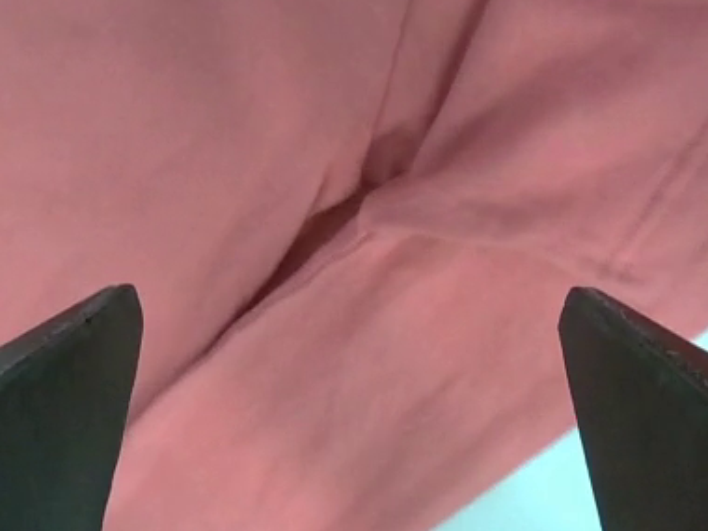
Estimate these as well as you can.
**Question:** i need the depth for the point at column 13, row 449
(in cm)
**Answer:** 9.3 centimetres.

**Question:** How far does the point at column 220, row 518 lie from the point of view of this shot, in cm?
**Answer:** 28.0 centimetres.

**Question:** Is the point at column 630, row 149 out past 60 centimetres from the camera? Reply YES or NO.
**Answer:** NO.

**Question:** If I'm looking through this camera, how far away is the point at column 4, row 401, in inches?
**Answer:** 3.6 inches.

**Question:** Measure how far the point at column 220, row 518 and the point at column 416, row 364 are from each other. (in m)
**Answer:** 0.106 metres.

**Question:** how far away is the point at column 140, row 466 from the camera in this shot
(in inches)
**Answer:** 10.9 inches.

